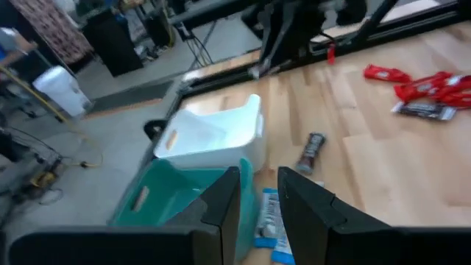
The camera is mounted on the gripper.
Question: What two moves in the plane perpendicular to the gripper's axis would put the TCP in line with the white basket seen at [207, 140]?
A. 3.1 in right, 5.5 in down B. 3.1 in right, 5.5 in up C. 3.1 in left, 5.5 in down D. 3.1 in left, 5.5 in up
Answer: C

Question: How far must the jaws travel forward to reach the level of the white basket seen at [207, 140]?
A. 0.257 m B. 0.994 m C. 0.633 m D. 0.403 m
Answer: D

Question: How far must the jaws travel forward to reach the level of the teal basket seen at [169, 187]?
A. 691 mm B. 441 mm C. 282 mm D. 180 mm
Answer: C

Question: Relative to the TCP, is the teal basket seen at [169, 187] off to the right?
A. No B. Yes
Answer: A

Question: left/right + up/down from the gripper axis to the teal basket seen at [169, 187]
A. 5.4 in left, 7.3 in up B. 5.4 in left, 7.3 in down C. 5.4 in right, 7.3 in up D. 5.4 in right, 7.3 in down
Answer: B

